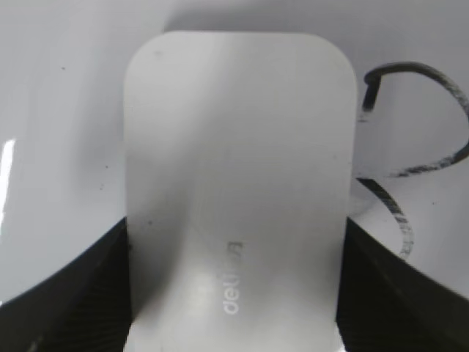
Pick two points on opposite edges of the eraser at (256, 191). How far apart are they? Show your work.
Physical size ~ 6.0 cm
Edge pixels: (127, 191), (348, 191)
Size in the image = 348 - 127 = 221 px
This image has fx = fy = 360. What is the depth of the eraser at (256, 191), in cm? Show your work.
Depth = focal length * physical size / size in the image = 360 * 6.0 / 221 = 9.8 cm
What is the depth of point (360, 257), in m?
0.089
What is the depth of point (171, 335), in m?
0.104
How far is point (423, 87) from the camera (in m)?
0.124
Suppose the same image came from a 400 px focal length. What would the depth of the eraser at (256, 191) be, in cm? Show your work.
Depth = focal length * physical size / size in the image = 400 * 6.0 / 221 = 10.9 cm
